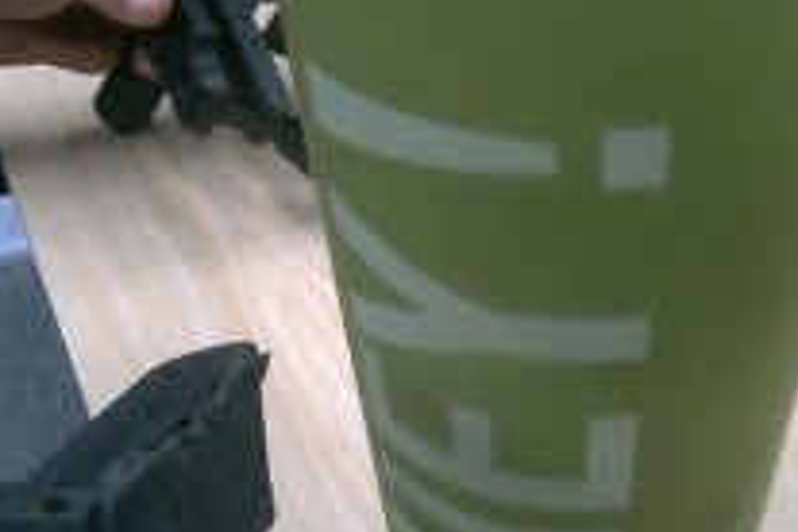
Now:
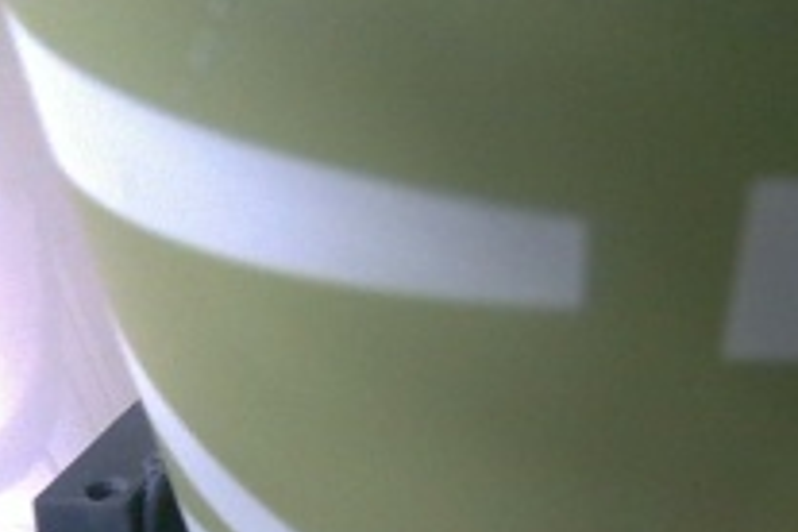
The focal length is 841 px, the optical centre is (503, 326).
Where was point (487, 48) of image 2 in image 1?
out of view
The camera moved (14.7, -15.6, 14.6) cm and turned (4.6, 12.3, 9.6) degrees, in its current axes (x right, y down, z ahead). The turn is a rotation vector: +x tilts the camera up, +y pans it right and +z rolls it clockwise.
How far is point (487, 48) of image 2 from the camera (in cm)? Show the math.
Same point in image 1: out of view, so can't triangulate
Estimated depth: about 3.3 cm
